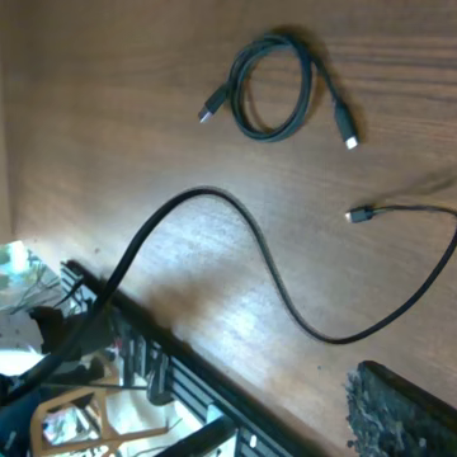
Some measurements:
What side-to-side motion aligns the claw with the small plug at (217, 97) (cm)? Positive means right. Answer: +3.4
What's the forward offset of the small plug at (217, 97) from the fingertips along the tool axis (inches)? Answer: 13.3
